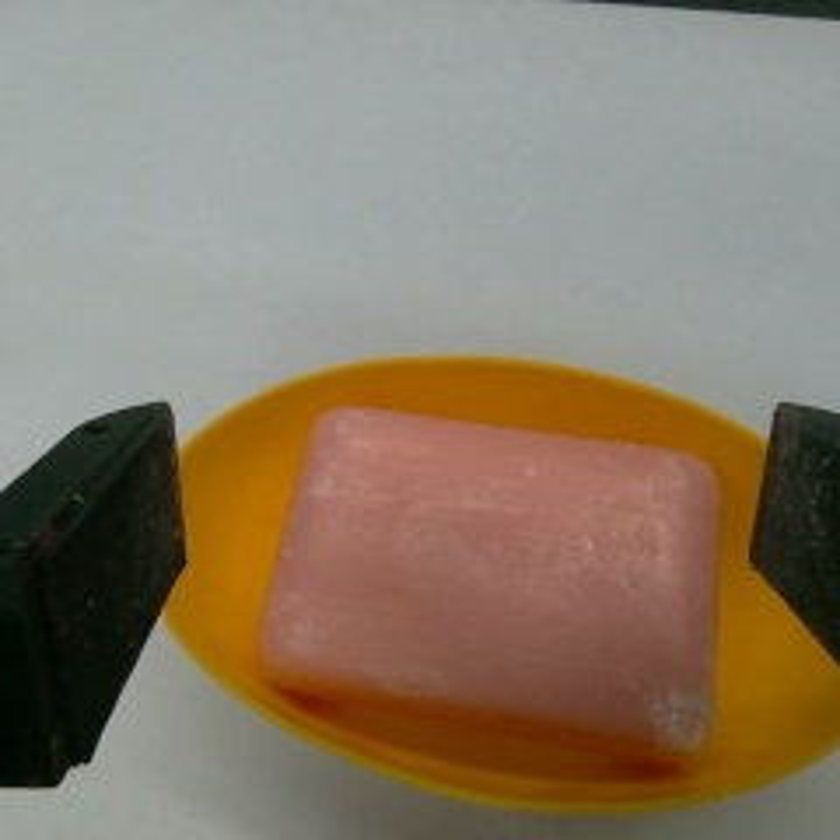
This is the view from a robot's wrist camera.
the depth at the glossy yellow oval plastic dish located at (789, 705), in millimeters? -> ~120 mm
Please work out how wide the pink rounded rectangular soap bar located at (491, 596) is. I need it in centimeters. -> ~4.9 cm
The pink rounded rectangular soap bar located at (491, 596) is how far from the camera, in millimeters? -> ~125 mm
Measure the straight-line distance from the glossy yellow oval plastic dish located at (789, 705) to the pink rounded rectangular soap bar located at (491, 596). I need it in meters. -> ~0.050 m
